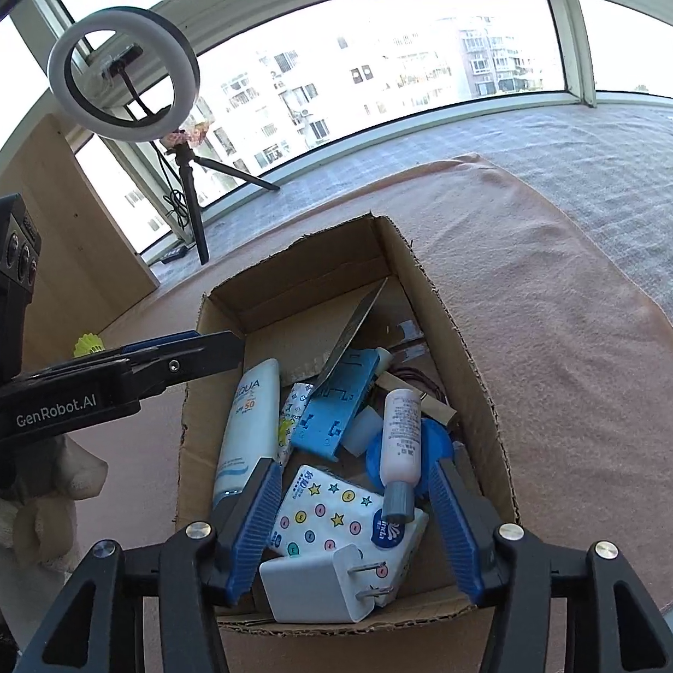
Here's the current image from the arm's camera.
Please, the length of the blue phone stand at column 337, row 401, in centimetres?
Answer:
7.7 centimetres.
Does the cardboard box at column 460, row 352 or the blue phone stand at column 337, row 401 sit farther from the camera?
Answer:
The blue phone stand, I'd say.
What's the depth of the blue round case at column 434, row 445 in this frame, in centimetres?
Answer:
Maybe 17.6 centimetres.
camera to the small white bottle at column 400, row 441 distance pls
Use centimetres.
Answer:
The camera is 17.0 centimetres from the small white bottle at column 400, row 441.
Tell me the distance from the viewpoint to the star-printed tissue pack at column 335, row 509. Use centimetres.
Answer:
The depth is 16.2 centimetres.
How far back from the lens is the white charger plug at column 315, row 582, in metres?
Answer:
0.126 metres, roughly.
